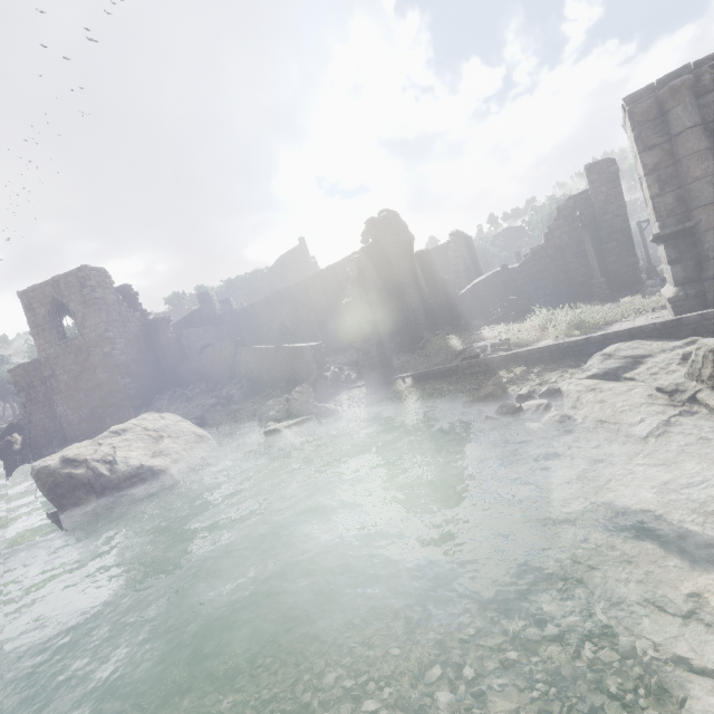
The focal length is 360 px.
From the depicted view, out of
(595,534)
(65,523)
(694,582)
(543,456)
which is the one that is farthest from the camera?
(65,523)

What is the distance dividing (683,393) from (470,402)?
473 cm

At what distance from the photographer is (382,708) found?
4.22m

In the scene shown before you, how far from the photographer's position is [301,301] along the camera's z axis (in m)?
27.8

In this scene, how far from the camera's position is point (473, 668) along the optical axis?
426cm

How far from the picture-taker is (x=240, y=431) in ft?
53.7

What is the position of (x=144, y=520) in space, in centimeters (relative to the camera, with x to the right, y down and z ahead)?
(-628, 483, 1055)

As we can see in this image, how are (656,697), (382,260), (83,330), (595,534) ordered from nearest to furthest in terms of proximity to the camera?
(656,697), (595,534), (382,260), (83,330)

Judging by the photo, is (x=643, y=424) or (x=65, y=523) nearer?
(x=643, y=424)

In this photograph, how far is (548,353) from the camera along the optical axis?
35.8ft

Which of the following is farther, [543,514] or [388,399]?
[388,399]

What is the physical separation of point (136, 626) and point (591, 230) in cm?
2422

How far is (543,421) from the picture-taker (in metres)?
7.97

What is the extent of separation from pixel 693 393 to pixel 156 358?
1227 inches

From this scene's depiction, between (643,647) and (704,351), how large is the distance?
5.07 meters

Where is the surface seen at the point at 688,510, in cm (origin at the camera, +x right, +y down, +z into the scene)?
(409, 189, 440)

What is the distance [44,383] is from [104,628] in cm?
2783

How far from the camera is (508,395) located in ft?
33.2

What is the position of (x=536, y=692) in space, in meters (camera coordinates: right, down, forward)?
(1.92, 3.59, 3.83)

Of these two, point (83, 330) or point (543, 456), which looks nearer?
point (543, 456)

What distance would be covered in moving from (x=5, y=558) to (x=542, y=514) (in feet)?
42.3

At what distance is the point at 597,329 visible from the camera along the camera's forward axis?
11.4 meters

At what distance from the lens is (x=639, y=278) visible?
60.5ft
